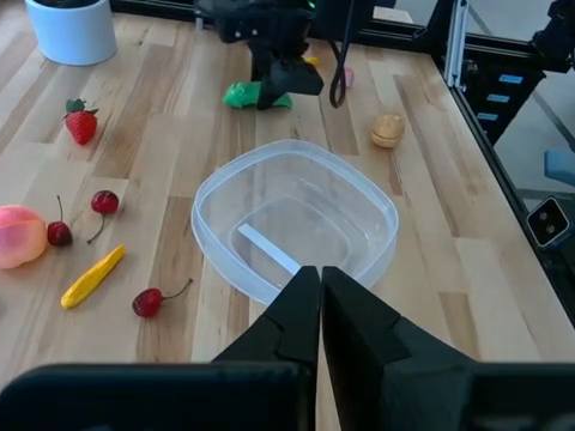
How far is the strawberry located at column 80, row 120 from where the fingertips are? Answer: 16.3 inches.
What forward distance along the gripper's axis separates the fingertips from the yellow pepper located at column 80, row 289? Answer: 7.2 inches.
Relative to the hand, does the yellow pepper located at column 80, row 289 fall on the left or right? Answer: Left.
